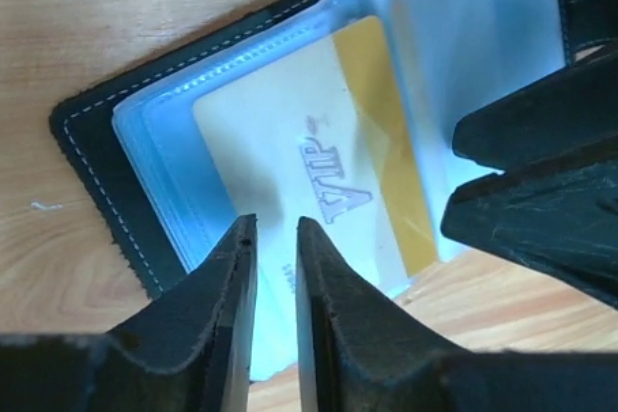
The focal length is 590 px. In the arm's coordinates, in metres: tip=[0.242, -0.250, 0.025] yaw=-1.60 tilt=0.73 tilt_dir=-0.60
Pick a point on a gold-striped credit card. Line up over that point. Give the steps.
Gold-striped credit card: at (319, 154)
Going straight down, the gripper lands at: (261, 217)
Offset right in the image ~ 0.017 m
Offset up in the image ~ 0.015 m
Image right, in the arm's axes = (cos(yaw), sin(yaw)) = (cos(-1.60), sin(-1.60)) = (-0.029, -1.000)
Image up, in the arm's axes = (-sin(yaw), cos(yaw)) = (1.000, -0.029)
Move = offset right * image right + offset up * image up = 0.017 * (-0.029, -1.000) + 0.015 * (1.000, -0.029) = (0.015, -0.017) m
Goal = tip + move = (0.242, -0.250) + (0.015, -0.017) = (0.257, -0.267) m
Distance to move = sqrt(0.015**2 + (-0.017)**2) = 0.023 m
Already lined up (within 0.02 m)? 0.023 >= 0.02, so no
